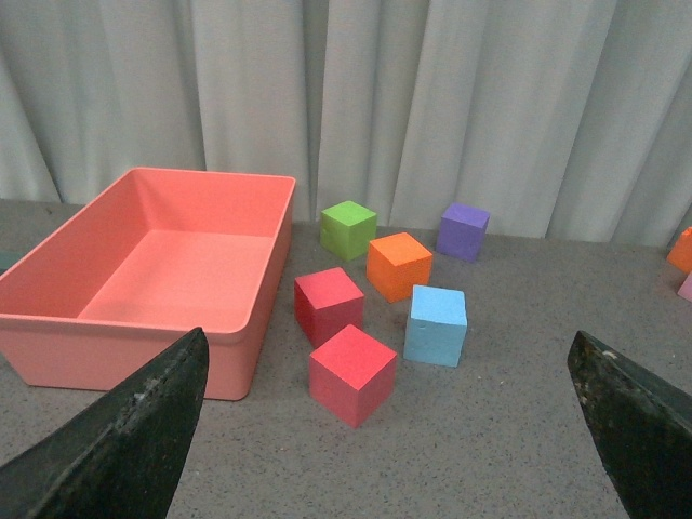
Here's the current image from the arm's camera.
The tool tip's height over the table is 10.9 in.
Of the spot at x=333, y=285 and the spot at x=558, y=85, the spot at x=333, y=285 is lower.
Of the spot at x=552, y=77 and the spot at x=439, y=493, the spot at x=439, y=493 is lower.
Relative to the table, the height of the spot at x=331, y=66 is 9.9 in.
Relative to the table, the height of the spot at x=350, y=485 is 0.0 in.
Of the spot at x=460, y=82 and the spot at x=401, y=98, the spot at x=401, y=98 is lower.
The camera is 13.7 in above the table.
